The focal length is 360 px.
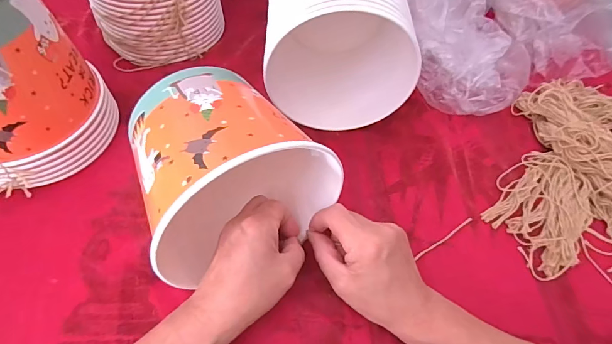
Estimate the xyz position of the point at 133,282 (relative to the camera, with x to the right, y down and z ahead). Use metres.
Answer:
(-0.162, 0.103, 0.335)

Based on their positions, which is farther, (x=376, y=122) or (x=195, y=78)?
(x=376, y=122)

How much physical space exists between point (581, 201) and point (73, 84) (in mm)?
562

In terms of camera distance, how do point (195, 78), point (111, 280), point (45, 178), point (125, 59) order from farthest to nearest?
point (125, 59), point (45, 178), point (111, 280), point (195, 78)

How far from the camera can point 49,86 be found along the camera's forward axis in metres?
0.334

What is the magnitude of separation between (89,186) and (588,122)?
567mm

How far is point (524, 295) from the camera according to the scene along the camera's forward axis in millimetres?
357

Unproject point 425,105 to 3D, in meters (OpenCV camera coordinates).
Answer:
(0.160, -0.090, 0.481)

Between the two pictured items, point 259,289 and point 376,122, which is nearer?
point 259,289

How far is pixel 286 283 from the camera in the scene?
289mm

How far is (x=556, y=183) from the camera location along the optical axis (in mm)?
420

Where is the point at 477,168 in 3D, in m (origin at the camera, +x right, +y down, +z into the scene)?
(0.208, -0.004, 0.436)

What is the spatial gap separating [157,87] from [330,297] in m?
0.244

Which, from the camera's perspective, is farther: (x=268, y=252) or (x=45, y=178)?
(x=45, y=178)

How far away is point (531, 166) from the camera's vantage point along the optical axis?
434mm

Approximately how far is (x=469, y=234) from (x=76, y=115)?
435 millimetres

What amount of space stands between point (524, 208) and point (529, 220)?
0.016m

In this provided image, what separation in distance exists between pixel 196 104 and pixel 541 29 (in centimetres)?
49.7

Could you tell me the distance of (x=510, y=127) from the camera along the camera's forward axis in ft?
1.585

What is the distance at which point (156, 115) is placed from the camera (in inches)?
11.21

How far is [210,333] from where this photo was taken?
0.842 ft

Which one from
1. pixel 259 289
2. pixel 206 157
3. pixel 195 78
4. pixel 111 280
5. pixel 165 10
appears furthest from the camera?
pixel 165 10

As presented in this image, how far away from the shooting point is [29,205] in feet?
1.211
